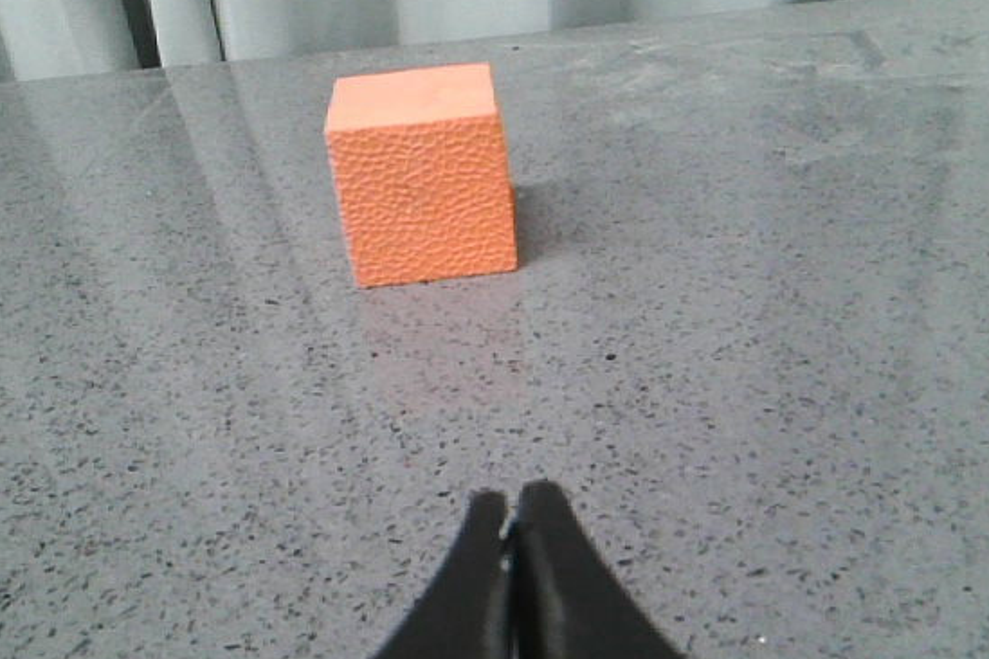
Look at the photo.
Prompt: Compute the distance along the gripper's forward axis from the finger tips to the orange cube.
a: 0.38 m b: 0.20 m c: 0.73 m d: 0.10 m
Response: b: 0.20 m

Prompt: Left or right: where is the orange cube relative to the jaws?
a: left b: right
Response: a: left

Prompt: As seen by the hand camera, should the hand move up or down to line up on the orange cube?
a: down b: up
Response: b: up

